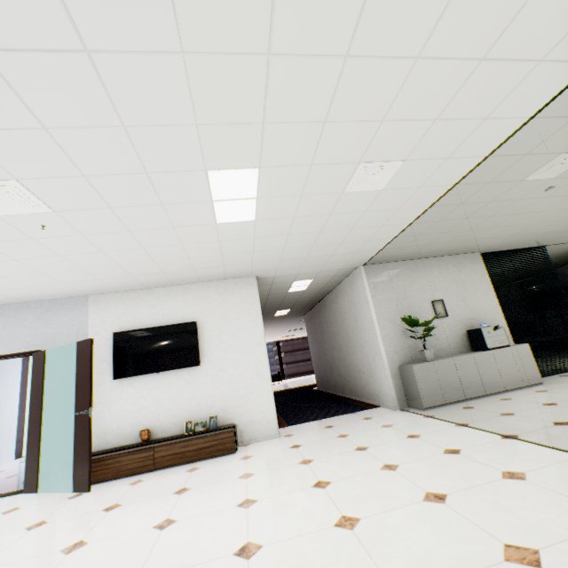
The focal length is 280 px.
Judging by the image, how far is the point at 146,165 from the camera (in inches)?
94.7

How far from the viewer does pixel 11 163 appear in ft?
7.09

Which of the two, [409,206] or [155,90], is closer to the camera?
[155,90]

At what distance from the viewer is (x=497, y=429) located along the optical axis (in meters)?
3.56

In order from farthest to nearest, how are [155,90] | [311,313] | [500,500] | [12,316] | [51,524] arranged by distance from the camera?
[311,313] → [12,316] → [51,524] → [500,500] → [155,90]

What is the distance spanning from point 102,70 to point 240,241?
8.53 ft

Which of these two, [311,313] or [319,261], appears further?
[311,313]

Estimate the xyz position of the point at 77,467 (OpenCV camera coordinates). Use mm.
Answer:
(-2869, 2548, 3949)

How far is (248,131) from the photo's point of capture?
224cm

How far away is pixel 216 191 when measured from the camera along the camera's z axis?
2900mm

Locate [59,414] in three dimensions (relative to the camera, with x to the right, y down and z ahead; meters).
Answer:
(-3.67, 2.13, 4.65)

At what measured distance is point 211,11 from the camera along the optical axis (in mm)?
1463

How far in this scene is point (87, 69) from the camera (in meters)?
1.63

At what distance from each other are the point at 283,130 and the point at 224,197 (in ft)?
3.37

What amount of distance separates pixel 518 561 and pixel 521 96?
3.24 metres

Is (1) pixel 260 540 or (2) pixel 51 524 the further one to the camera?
(2) pixel 51 524

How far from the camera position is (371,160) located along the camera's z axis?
111 inches

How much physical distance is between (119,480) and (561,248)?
1154 centimetres

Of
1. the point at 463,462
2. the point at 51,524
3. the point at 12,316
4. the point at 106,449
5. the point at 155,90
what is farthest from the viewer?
the point at 12,316

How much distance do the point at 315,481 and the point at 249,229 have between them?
119 inches

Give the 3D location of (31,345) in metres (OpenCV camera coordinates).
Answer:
(-4.34, 1.06, 4.88)

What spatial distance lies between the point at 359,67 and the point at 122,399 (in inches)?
219

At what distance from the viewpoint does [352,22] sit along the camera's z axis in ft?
5.31
